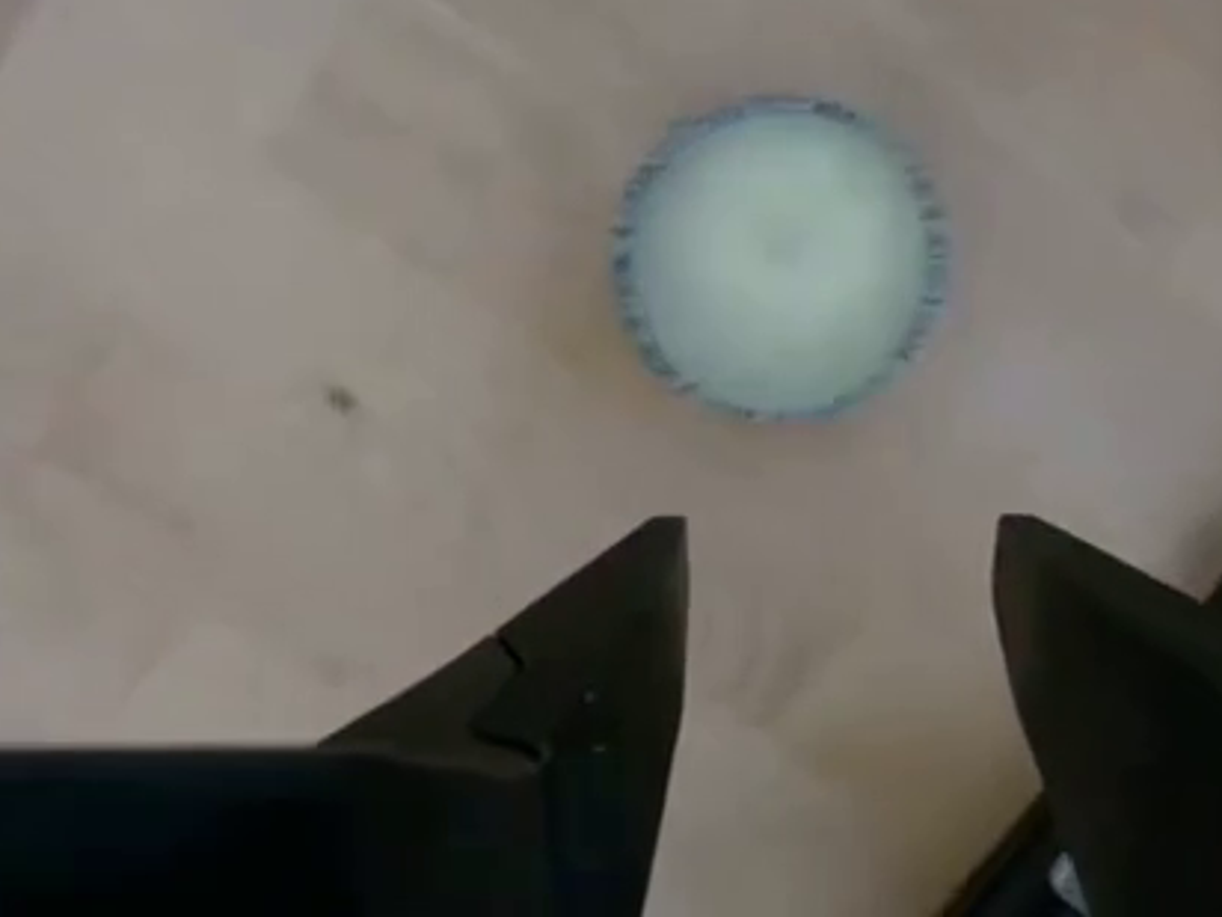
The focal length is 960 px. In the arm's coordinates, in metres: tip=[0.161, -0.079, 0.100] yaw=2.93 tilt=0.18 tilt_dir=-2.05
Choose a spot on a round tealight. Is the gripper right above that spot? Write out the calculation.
Round tealight: at (781, 244)
Going straight down, the gripper lands at: (782, 413)
Offset right in the image ≈ 0.000 m
Offset up in the image ≈ 0.031 m
Image right, in the arm's axes = (cos(yaw), sin(yaw)) = (cos(2.93), sin(2.93)) = (-0.978, 0.210)
Image up, in the arm's axes = (-sin(yaw), cos(yaw)) = (-0.210, -0.978)
Move = offset right * image right + offset up * image up = 0.000 * (-0.978, 0.210) + 0.031 * (-0.210, -0.978) = (-0.007, -0.030) m
New position = tip + move = (0.161, -0.079) + (-0.007, -0.030) = (0.154, -0.109) m
Length of the move = sqrt((-0.007)^2 + (-0.030)^2) = 0.031 m
Lined up (within 0.02 m)? 0.031 >= 0.02, so no
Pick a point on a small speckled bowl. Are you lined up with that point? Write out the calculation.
Small speckled bowl: at (656, 357)
Going straight down, the gripper lands at: (782, 413)
Offset right in the image ≈ -0.023 m
Offset up in the image ≈ 0.010 m
Image right, in the arm's axes = (cos(yaw), sin(yaw)) = (cos(2.93), sin(2.93)) = (-0.978, 0.210)
Image up, in the arm's axes = (-sin(yaw), cos(yaw)) = (-0.210, -0.978)
Move = offset right * image right + offset up * image up = -0.023 * (-0.978, 0.210) + 0.010 * (-0.210, -0.978) = (0.020, -0.015) m
New position = tip + move = (0.161, -0.079) + (0.020, -0.015) = (0.181, -0.094) m
Length of the move = sqrt(0.020^2 + (-0.015)^2) = 0.025 m
Lined up (within 0.02 m)? 0.025 >= 0.02, so no
